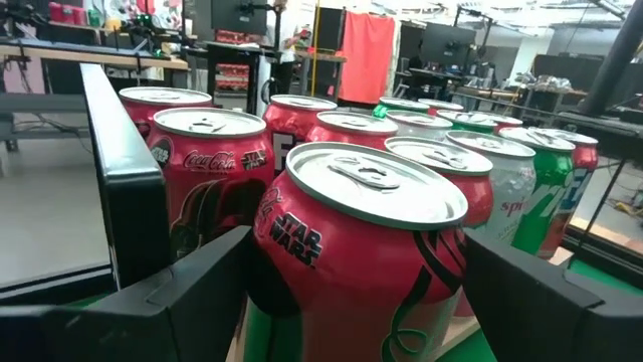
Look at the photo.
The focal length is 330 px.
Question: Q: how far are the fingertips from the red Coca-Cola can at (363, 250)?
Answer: 1.4 in

